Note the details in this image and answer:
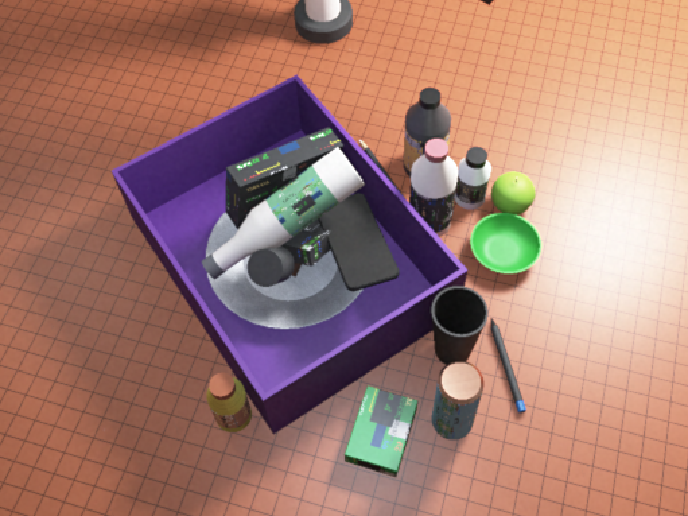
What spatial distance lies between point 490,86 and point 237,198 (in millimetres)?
489

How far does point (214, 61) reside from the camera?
4.668ft

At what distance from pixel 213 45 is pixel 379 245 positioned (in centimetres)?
53.6

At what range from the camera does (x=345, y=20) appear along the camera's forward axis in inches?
55.67

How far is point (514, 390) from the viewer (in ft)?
3.63

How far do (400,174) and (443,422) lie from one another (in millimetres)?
414

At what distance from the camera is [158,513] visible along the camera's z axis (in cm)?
105.3

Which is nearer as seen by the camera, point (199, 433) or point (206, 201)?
point (199, 433)

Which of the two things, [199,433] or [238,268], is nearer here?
[199,433]

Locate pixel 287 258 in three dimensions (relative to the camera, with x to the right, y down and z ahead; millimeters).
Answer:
(-73, 0, 1111)

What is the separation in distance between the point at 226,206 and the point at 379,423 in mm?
368

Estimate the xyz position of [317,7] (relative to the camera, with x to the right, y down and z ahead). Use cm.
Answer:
(-4.4, -41.0, 138.8)

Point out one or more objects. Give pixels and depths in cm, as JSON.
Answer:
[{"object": "bottle", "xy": [434, 186], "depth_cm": 112.8}, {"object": "marker", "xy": [508, 368], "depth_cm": 112.1}, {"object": "bowl", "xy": [505, 243], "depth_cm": 122.4}]

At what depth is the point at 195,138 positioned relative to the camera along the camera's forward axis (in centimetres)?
120.8

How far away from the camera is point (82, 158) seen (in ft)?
4.36

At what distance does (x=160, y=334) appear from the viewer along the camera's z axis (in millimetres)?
1173

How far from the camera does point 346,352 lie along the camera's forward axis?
1.04 meters
